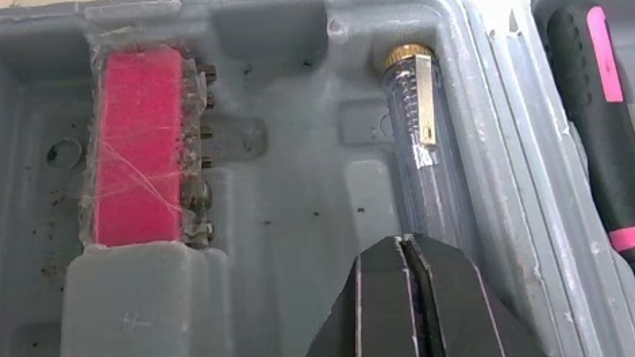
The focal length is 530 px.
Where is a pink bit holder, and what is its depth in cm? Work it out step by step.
Location: (143, 149)
Opposite edges: (95, 144), (184, 149)
Apparent size = √((184 - 95)² + (149 - 144)²) = 89 px
Physical size ≈ 1.7 cm
Distance = focal length × physical size / apparent size = 530 × 1.7 / 89 = 10.1 cm
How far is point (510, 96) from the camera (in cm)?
11.3
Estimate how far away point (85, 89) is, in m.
0.125
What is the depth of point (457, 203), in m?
0.107
